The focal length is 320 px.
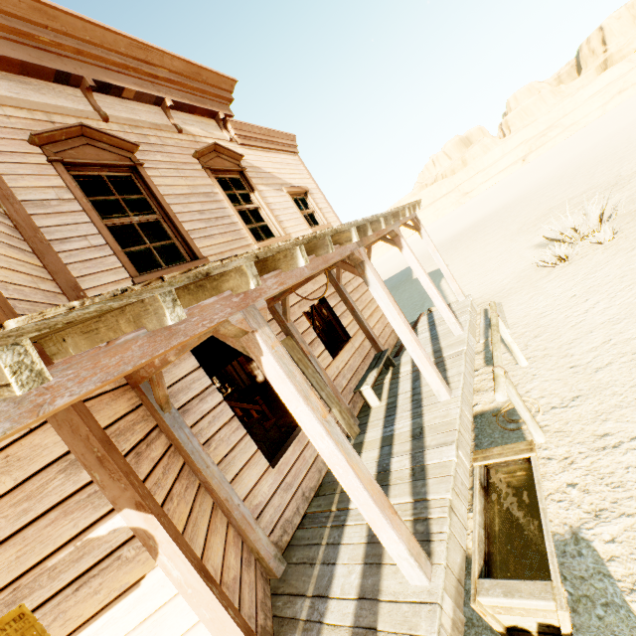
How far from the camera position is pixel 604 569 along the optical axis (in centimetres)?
233

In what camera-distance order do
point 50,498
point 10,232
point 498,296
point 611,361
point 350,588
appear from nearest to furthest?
point 50,498, point 350,588, point 10,232, point 611,361, point 498,296

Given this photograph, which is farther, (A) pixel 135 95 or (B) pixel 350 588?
(A) pixel 135 95

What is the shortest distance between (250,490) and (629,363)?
4.92 m

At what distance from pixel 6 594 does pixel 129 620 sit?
0.83 metres

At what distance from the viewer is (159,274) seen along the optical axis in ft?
13.8

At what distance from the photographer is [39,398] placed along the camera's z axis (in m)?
1.30

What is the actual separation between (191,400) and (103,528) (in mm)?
1621

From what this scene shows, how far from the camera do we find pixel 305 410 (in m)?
2.41

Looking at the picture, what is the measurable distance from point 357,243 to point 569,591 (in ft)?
13.3

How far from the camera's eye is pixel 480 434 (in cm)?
434

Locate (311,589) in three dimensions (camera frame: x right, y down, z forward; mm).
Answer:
(-64, 2688, 3145)

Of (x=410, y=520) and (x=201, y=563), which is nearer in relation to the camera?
(x=201, y=563)

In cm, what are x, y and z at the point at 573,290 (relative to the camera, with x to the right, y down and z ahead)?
(518, -55, 644)

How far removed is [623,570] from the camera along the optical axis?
2268 mm

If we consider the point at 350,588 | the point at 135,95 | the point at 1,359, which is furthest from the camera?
the point at 135,95

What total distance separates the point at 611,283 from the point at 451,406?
13.7ft

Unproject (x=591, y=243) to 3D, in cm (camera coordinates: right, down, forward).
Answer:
(697, -189, 810)

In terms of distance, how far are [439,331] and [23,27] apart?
8.49 meters

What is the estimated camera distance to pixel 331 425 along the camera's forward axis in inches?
98.4

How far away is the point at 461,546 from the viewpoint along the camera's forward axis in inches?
119

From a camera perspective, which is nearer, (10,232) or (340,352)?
(10,232)

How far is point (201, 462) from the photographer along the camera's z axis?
3.45 m
